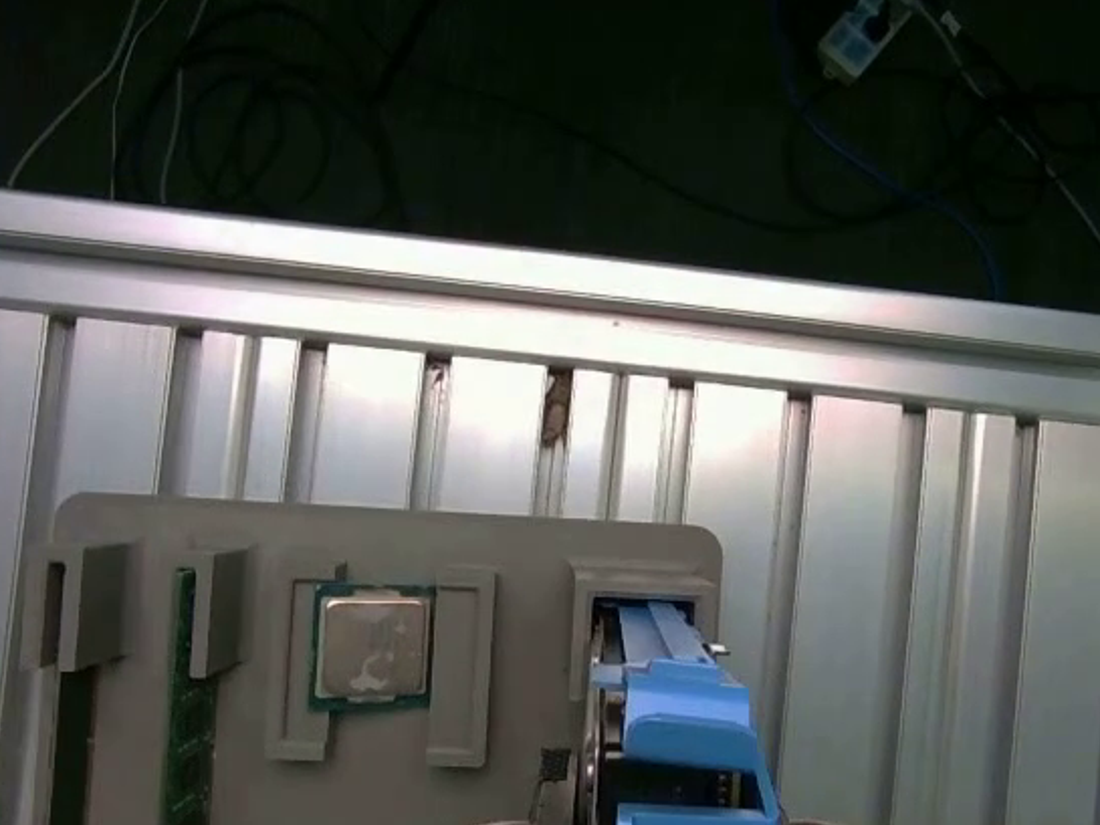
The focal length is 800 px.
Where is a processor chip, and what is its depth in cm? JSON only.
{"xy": [370, 628], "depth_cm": 23.7}
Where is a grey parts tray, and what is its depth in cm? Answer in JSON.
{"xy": [303, 783], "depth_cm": 24.1}
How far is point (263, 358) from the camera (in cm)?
25.7
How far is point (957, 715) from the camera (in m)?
0.267
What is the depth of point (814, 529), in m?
0.267
